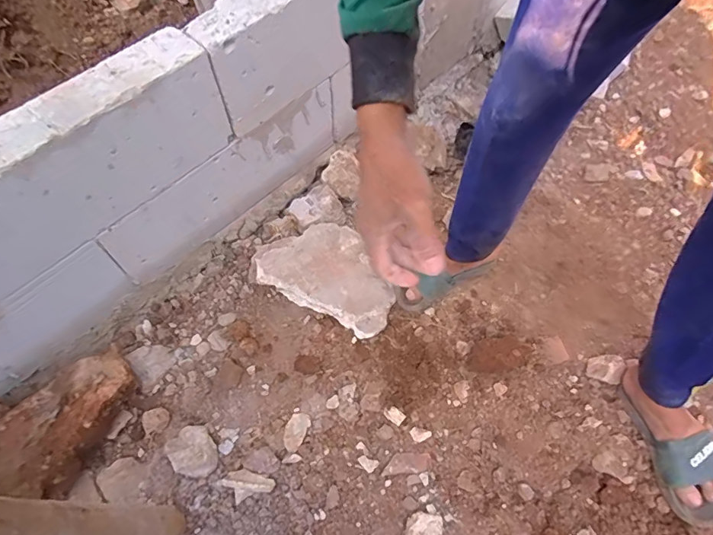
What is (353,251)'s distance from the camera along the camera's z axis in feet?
3.457

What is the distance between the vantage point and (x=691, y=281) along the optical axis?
621mm

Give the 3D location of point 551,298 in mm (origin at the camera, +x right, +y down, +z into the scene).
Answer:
(443, 74, 998)

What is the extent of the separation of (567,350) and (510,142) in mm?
498

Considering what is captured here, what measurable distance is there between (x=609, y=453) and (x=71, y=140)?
1029 millimetres

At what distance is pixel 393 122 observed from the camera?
1.226 feet

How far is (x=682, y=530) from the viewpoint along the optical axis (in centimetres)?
70.9

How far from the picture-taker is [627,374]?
87.2 centimetres

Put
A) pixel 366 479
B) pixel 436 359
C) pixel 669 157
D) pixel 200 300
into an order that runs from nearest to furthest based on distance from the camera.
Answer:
pixel 366 479 → pixel 436 359 → pixel 200 300 → pixel 669 157

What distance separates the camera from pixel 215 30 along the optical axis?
0.790 m

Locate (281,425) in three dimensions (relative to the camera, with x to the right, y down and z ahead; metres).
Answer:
(-0.149, 0.320, 0.871)

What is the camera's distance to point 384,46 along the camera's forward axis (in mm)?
371

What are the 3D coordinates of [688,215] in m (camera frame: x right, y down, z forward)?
(0.908, -0.137, 1.218)

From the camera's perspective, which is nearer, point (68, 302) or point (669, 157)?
point (68, 302)

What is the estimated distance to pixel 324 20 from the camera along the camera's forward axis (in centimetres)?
93.3

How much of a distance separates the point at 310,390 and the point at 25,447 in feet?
1.654

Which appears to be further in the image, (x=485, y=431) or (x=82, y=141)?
(x=485, y=431)

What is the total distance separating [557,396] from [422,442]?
0.287 metres

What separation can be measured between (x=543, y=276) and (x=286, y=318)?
1.990 feet

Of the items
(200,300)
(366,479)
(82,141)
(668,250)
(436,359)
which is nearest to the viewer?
(82,141)

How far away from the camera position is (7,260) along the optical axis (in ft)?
2.337

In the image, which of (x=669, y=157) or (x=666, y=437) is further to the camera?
(x=669, y=157)

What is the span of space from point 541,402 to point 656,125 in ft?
3.412
